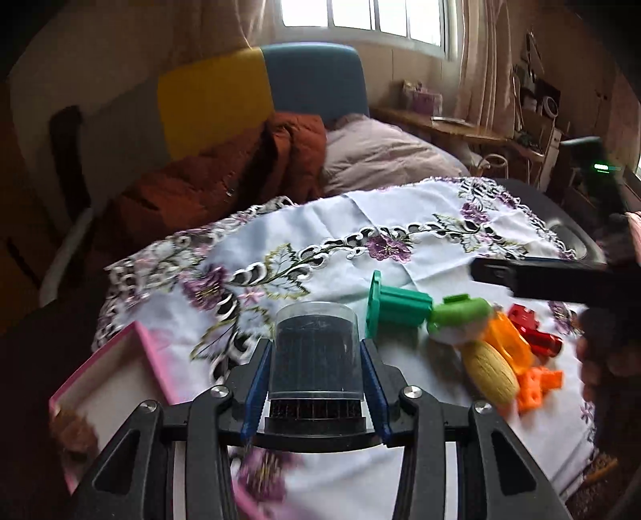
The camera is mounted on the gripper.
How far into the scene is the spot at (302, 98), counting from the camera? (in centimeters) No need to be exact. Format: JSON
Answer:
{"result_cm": 69}
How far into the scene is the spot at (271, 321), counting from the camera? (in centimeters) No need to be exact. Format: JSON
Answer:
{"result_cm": 24}
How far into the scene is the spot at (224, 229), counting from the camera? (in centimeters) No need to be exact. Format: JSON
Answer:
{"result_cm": 35}
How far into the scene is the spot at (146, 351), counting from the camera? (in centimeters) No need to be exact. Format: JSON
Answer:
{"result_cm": 18}
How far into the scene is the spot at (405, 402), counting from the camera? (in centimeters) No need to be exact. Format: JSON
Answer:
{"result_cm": 7}
